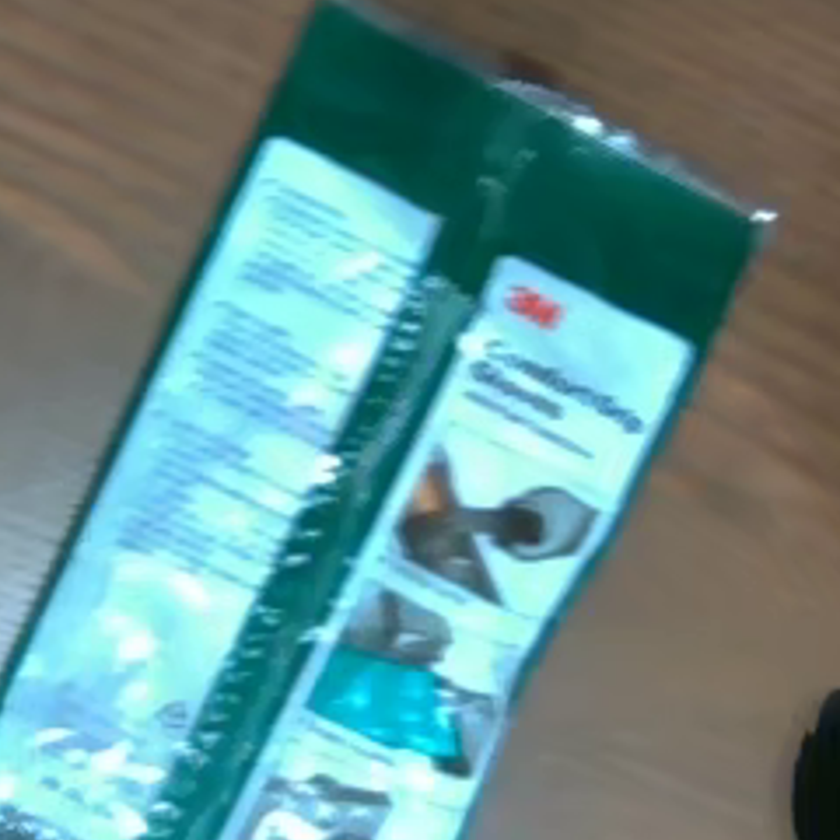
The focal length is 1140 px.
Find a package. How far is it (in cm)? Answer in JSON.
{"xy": [460, 292], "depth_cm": 30.4}
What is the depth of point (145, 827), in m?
0.309
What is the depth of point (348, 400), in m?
0.306
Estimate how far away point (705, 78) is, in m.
0.316
